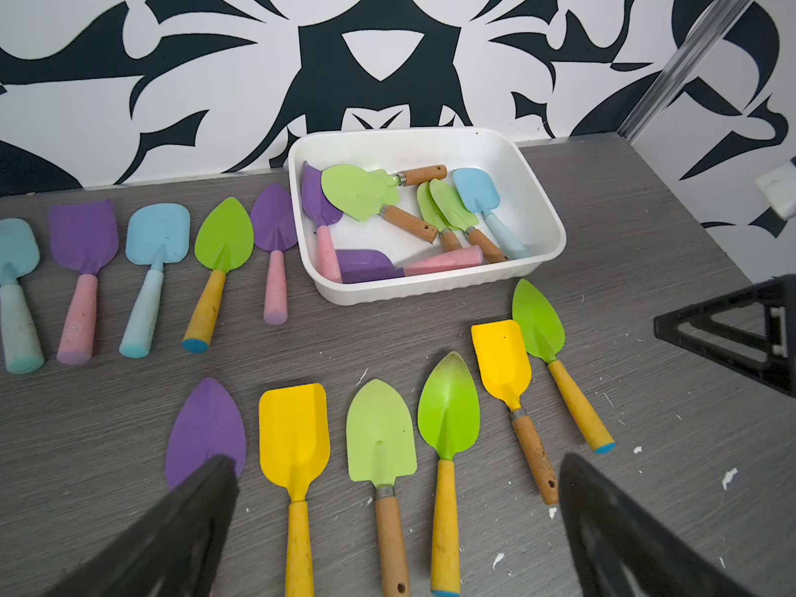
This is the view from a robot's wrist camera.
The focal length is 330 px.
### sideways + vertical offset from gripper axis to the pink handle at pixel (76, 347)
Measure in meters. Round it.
0.31 to the left, then 0.11 down

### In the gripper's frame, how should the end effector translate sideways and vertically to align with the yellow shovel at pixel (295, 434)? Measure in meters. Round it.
0.09 to the left, then 0.19 down

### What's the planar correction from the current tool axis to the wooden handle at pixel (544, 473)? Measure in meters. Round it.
0.16 to the right, then 0.22 down

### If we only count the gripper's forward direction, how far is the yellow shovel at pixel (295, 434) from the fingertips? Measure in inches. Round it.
7

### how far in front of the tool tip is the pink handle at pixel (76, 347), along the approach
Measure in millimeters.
209

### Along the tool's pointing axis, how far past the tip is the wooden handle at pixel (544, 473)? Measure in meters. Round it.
0.16

